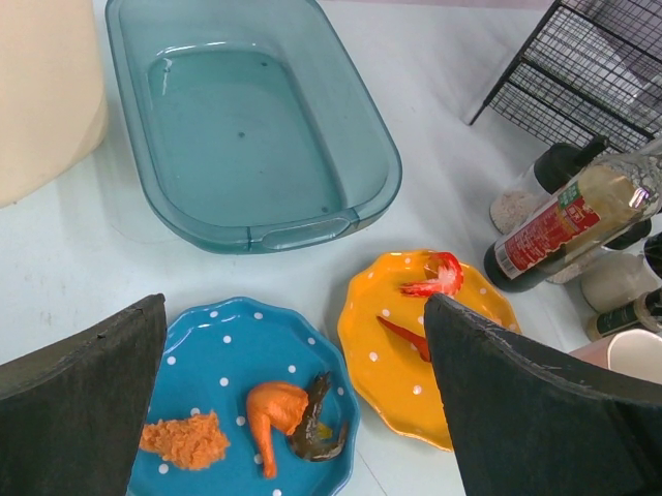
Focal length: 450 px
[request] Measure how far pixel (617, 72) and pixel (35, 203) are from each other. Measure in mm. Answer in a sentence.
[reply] They're about 919 mm apart.
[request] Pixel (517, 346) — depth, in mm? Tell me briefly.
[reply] Maybe 98 mm.
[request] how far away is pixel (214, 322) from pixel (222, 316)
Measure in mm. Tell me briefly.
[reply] Roughly 9 mm.
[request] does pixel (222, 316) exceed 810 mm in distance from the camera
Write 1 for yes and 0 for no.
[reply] 0
